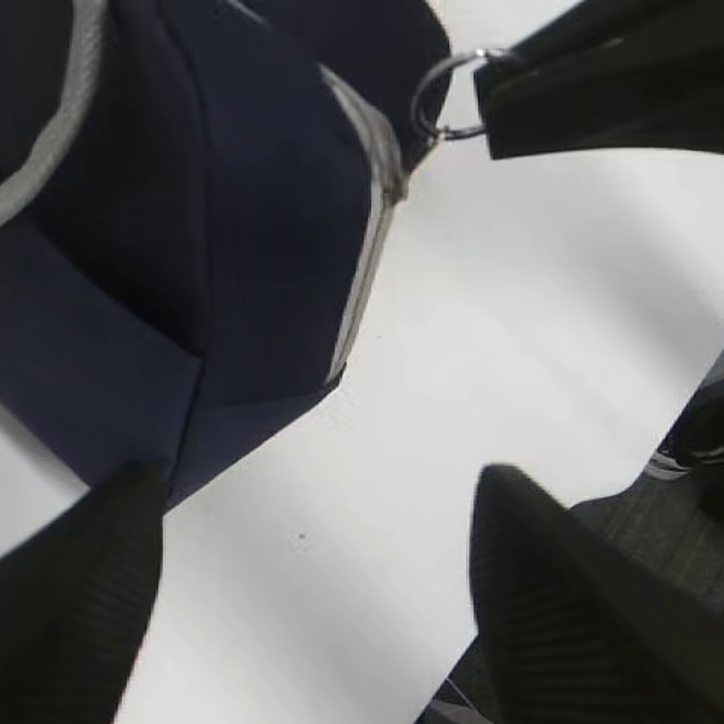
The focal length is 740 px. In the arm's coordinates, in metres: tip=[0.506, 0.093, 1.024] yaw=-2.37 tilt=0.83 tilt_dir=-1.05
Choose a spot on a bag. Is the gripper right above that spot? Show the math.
Bag: at (148, 270)
Spot straight below the gripper: (165, 625)
Error right in the picture: about -0.031 m
Error up in the picture: about 0.094 m
Picture right, in the arm's axes = (cos(yaw), sin(yaw)) = (cos(-2.37), sin(-2.37)) = (-0.717, -0.697)
Picture up, in the arm's axes = (-sin(yaw), cos(yaw)) = (0.697, -0.717)
Move = error right * picture right + error up * picture up = -0.031 * (-0.717, -0.697) + 0.094 * (0.697, -0.717) = (0.088, -0.046) m
Target = tip + move = (0.506, 0.093) + (0.088, -0.046) = (0.594, 0.047) m
Length of the move = sqrt(0.088^2 + (-0.046)^2) = 0.099 m
Lined up (within 0.02 m)? 0.099 >= 0.02, so no
